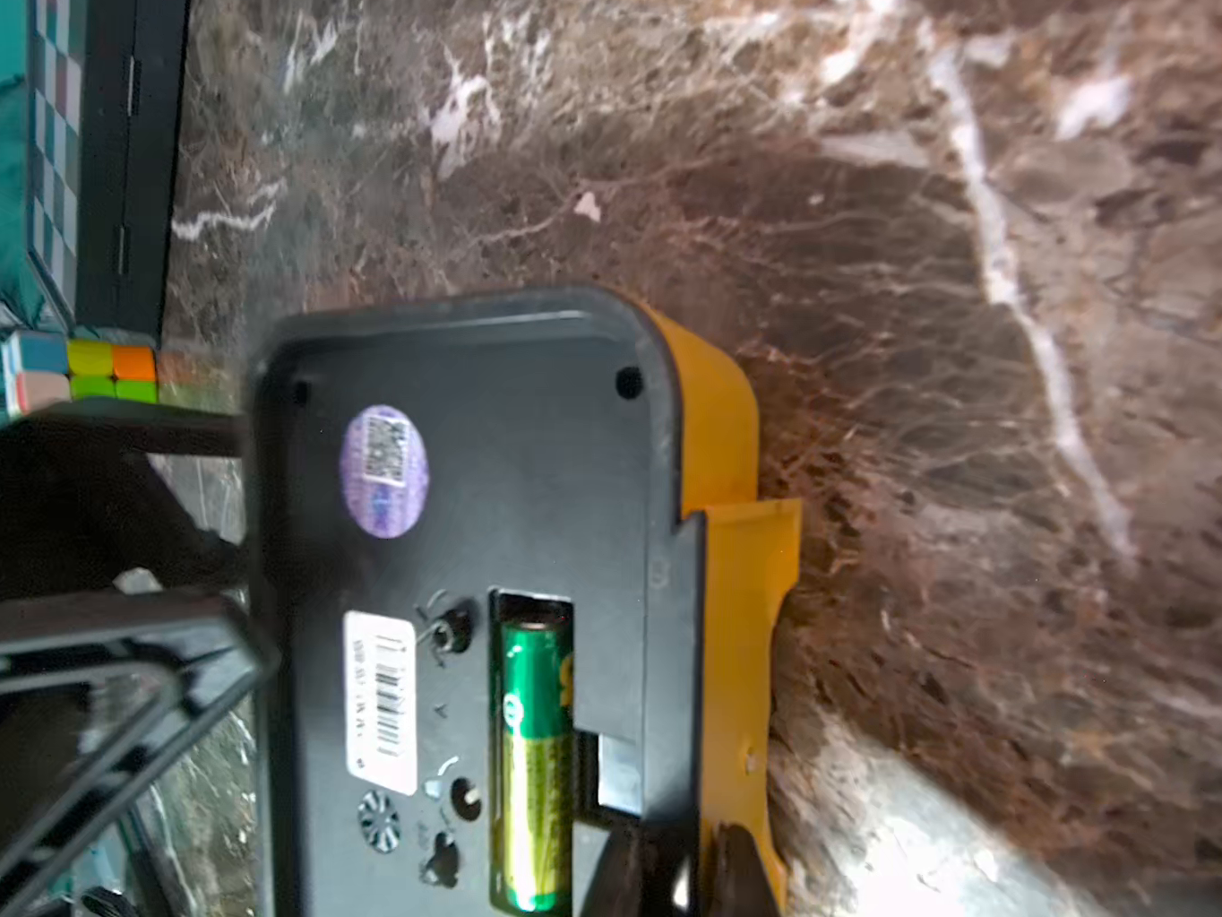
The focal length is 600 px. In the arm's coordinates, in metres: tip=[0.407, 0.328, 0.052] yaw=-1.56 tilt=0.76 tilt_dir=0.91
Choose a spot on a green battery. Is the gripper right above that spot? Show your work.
Green battery: pixel (537, 632)
Where the gripper would land: (778, 774)
Error right in the picture ≈ -0.024 m
Error up in the picture ≈ 0.030 m
Picture right, in the arm's axes = (cos(yaw), sin(yaw)) = (cos(-1.56), sin(-1.56)) = (0.011, -1.000)
Picture up, in the arm's axes = (-sin(yaw), cos(yaw)) = (1.000, 0.011)
Move = error right · picture right + error up · picture up = -0.024 · (0.011, -1.000) + 0.030 · (1.000, 0.011) = (0.030, 0.024) m
New position = tip + move = (0.407, 0.328) + (0.030, 0.024) = (0.437, 0.352) m
Length of the move = √(0.030² + 0.024²) = 0.038 m
Lined up (within 0.02 m)? 0.038 ≥ 0.02, so no
